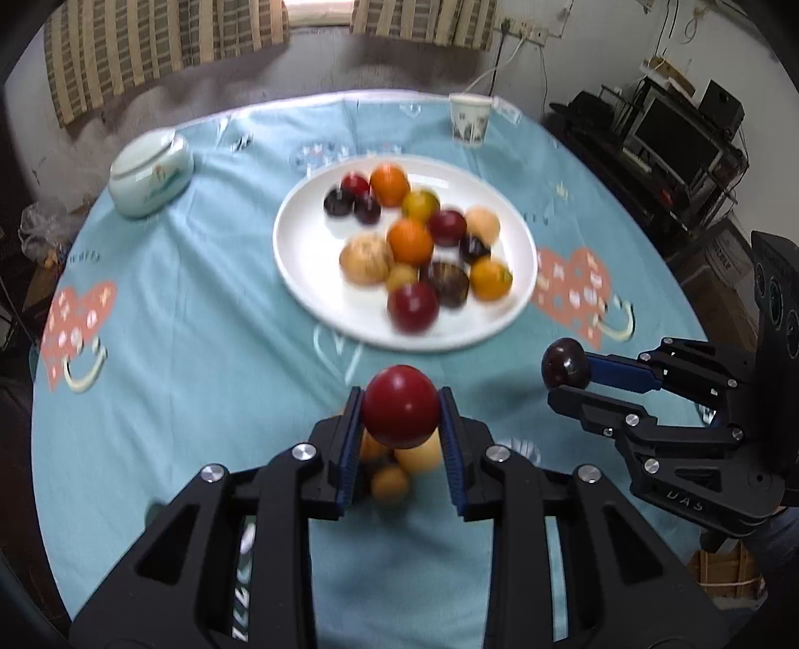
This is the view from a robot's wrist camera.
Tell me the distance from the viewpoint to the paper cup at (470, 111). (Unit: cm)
approx. 38.4 cm
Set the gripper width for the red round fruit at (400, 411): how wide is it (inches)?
approx. 1.1 in
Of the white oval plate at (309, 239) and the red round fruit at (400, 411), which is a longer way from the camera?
the white oval plate
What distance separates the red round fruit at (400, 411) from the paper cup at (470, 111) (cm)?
approx. 45.8 cm
